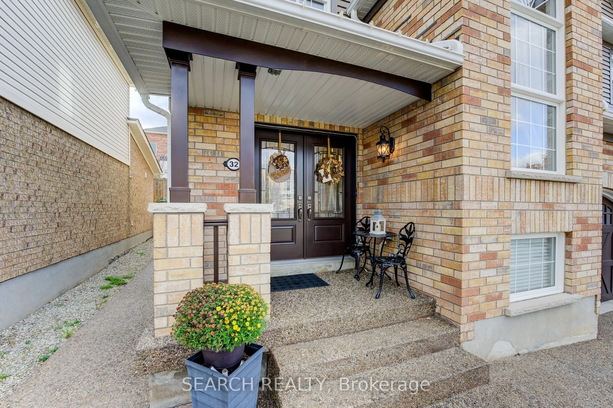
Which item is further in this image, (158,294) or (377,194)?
(377,194)

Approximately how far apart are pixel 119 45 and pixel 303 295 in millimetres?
2807

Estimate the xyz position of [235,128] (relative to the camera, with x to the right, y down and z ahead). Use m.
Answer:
(-0.90, -0.96, 3.21)

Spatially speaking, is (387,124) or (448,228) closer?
(448,228)

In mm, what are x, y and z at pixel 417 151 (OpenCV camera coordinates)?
(1260, -601, 2891)

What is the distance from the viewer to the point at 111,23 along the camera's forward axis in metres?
1.83

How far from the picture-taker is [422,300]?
260cm

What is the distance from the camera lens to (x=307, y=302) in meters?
2.54

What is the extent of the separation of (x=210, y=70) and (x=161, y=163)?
17004 millimetres

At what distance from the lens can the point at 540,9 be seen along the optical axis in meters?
3.07

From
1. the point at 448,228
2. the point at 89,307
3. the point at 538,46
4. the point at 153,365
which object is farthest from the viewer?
the point at 89,307

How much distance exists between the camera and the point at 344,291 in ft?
9.49

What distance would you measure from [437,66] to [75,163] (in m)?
5.98

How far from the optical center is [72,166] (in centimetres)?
459

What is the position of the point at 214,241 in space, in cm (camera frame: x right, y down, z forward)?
(-78, 32, 217)

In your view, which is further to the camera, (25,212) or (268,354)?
(25,212)

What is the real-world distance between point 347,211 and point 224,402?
3015mm

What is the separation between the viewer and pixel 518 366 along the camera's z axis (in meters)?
2.51

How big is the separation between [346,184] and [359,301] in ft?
6.51

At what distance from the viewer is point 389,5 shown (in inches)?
135

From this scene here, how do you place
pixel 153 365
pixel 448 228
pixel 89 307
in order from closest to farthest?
pixel 153 365 → pixel 448 228 → pixel 89 307

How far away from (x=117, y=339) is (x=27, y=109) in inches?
131

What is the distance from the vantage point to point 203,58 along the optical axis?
2.13m
